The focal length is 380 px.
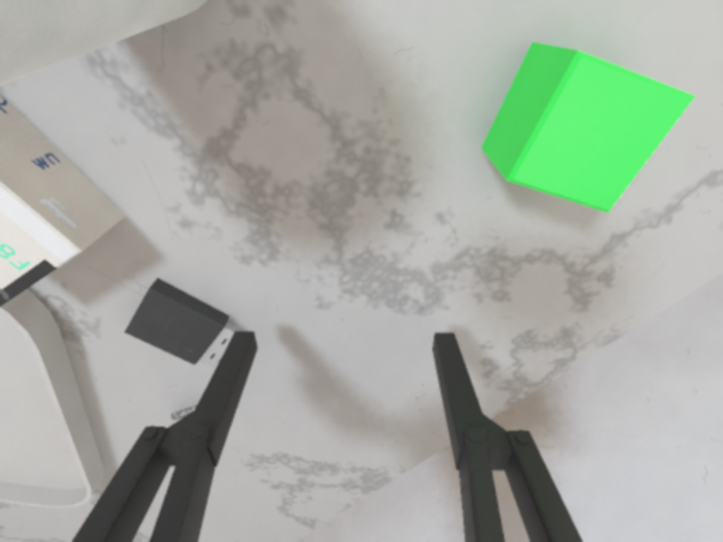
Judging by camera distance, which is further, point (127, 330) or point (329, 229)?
point (127, 330)

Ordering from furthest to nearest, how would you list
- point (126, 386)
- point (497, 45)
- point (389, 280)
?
point (126, 386) → point (389, 280) → point (497, 45)

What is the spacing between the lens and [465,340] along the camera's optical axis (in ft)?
0.654

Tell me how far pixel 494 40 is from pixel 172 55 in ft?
0.353

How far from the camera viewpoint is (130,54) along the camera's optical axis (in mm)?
128

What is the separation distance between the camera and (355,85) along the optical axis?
0.431 feet

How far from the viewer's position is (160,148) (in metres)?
0.146

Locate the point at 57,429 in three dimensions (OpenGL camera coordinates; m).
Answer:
(-0.201, -0.105, -0.248)

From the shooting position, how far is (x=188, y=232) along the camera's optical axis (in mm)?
167

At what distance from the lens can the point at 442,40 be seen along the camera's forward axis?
0.123 meters

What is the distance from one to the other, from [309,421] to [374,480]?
0.085 m

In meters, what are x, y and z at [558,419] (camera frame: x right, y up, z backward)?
(0.134, -0.101, -0.256)

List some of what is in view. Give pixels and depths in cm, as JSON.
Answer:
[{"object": "cube", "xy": [579, 126], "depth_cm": 10.3}, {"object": "plug", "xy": [181, 325], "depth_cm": 18.6}]

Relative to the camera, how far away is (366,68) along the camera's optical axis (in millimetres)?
128

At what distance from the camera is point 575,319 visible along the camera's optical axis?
7.44 inches

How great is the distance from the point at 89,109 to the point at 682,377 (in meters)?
0.311

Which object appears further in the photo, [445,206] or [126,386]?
[126,386]

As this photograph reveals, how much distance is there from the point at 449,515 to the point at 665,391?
0.176m
